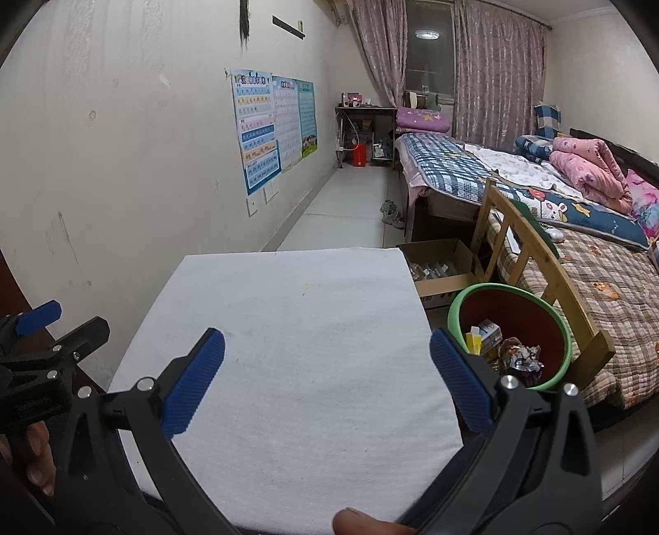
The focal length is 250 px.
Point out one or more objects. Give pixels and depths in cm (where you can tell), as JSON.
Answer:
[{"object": "bundled pink duvet", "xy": [588, 168]}, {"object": "open cardboard box", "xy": [440, 268], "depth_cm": 98.0}, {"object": "small dark desk", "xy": [365, 111], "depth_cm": 259.6}, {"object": "plaid blue quilt", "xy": [445, 164], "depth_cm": 107.0}]

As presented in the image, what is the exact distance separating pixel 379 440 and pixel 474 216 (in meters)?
0.939

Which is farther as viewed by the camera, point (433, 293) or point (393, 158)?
point (393, 158)

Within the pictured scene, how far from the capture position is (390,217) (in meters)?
1.585

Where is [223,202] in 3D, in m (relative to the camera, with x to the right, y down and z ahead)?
(-0.408, -0.219, 0.913)

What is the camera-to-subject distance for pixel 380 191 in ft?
7.003

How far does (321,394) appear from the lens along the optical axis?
0.301 metres

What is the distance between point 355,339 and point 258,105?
1149mm

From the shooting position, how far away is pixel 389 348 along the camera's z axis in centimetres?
35.6

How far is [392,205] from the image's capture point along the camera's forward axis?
5.458 ft

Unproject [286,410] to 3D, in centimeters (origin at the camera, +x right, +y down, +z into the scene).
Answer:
(-5.3, 19.5, 28.2)

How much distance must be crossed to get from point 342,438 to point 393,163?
113.11 inches

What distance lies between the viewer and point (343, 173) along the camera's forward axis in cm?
260.3

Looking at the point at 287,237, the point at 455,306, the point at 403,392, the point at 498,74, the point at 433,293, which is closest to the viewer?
the point at 403,392

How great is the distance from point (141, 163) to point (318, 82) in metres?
1.884

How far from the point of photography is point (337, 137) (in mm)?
2663

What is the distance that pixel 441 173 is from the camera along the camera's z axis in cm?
90.6

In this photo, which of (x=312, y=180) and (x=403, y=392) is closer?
(x=403, y=392)
